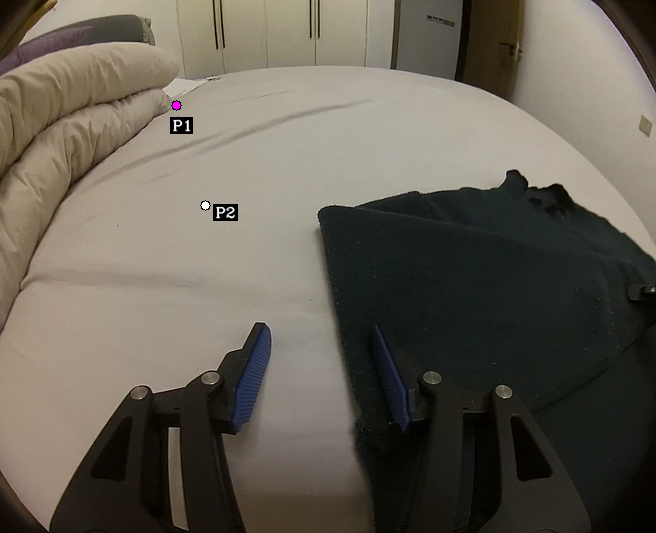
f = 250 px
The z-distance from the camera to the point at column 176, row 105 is 22.0 inches.
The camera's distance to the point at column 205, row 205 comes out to 8.2 inches.
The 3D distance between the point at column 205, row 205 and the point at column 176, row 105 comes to 25.6 inches.
